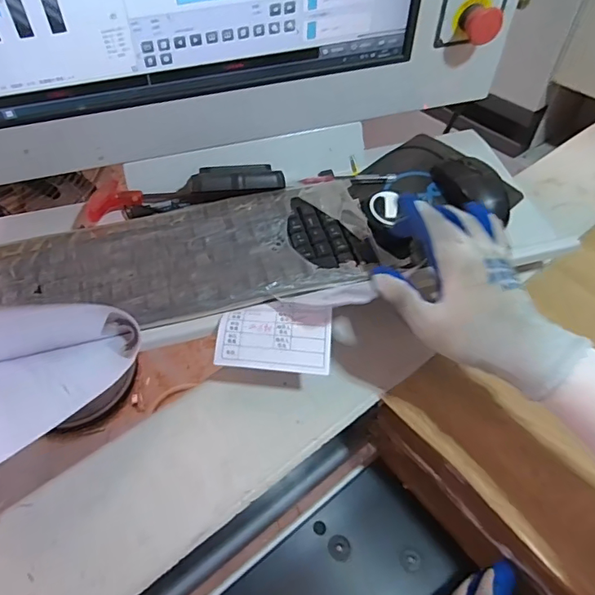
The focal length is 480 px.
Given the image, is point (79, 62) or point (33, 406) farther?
point (79, 62)

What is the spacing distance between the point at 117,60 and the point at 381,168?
0.344 metres

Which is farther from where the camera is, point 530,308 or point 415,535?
point 415,535

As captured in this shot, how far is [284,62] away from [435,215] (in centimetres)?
24.4

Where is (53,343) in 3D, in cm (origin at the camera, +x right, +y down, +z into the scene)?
(-22.4, 4.1, 43.0)

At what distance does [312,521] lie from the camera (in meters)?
0.534

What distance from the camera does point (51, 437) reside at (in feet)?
5.025

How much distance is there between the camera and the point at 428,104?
60.6 centimetres

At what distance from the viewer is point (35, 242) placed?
19.66 inches

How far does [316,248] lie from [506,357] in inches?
8.41

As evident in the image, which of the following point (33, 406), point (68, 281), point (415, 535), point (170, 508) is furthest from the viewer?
point (415, 535)

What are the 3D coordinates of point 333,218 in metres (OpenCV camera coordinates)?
(0.038, -0.089, 0.530)

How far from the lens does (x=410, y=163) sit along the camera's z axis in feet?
2.067

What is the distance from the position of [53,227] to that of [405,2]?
0.496 m

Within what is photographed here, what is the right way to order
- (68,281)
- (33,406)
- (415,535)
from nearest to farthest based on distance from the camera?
(33,406), (68,281), (415,535)

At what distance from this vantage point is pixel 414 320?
1.308ft

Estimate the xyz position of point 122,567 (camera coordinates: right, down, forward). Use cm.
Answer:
(-14.0, 21.1, 39.6)

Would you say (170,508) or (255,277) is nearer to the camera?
(170,508)

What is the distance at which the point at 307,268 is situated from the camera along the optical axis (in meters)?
0.496

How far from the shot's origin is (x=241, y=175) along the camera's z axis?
52.8 cm

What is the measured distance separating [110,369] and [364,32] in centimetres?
43.4

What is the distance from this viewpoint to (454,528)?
0.511 m

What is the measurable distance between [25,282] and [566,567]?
0.530m
